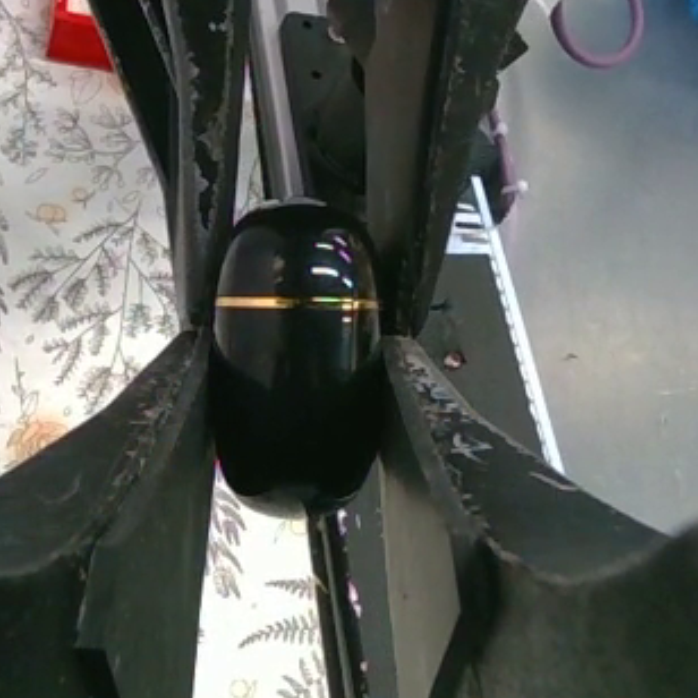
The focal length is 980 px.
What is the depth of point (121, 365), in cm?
44.5
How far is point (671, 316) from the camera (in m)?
0.59
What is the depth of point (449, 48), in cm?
14.1
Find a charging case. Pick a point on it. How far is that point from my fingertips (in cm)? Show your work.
Where the fingertips would meet: at (293, 357), depth ≈ 14.9 cm
Charging case: at (295, 318), depth ≈ 12.3 cm
Ahead = object depth - fingertip depth = 12.3 - 14.9 = -2.6 cm
Right of the fingertips ≈ 0.1 cm
Down from the fingertips ≈ -0.8 cm
Distance = sqrt(ahead^2 + right^2 + down^2) = sqrt((-2.6)^2 + 0.1^2 + (-0.8)^2) = 2.7 cm
